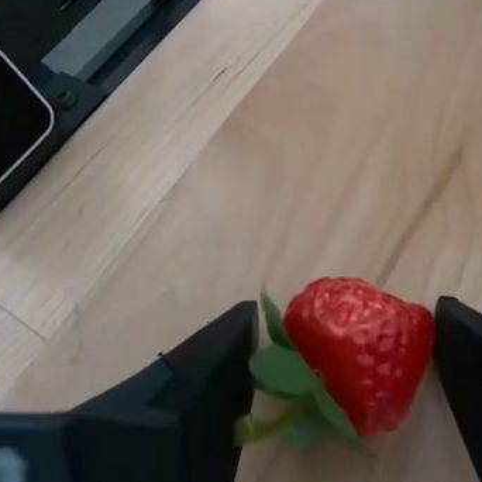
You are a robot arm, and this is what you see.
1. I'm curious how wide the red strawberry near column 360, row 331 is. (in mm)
25 millimeters
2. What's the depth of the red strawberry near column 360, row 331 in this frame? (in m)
0.085 meters
